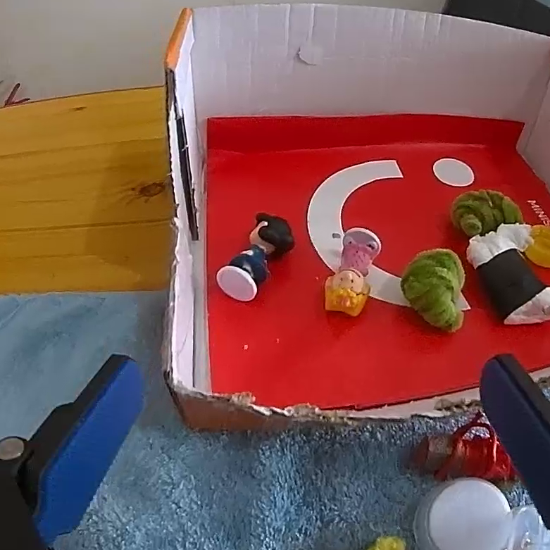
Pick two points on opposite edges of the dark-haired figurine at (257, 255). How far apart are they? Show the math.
Actual size: about 5.1 cm
Edge pixels: (229, 296), (283, 218)
Size in the image = sqrt((283 - 229)^2 + (296 - 218)^2) = 95 px
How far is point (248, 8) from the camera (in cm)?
24.0
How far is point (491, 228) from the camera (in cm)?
24.8
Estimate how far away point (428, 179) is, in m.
0.304
